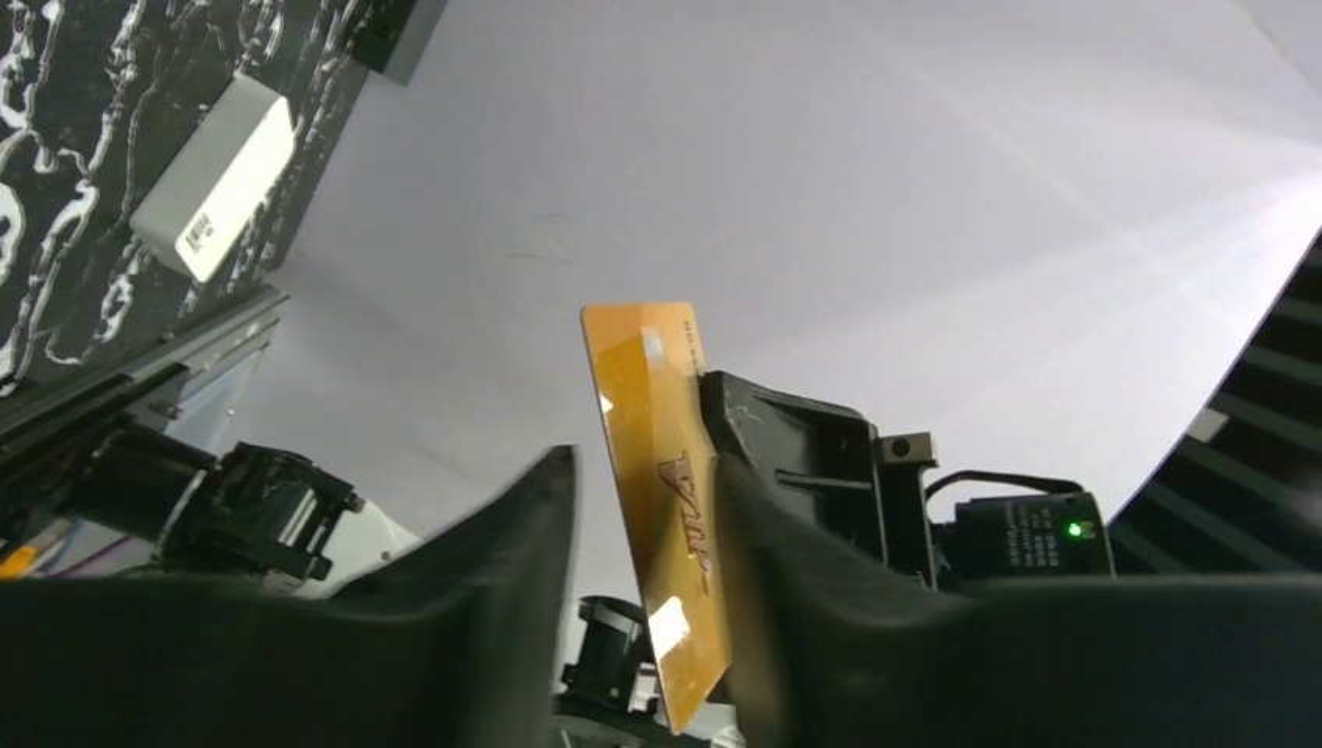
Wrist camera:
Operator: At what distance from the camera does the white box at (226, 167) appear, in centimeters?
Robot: approximately 34.5 centimeters
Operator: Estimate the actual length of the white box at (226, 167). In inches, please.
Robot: approximately 4.3 inches
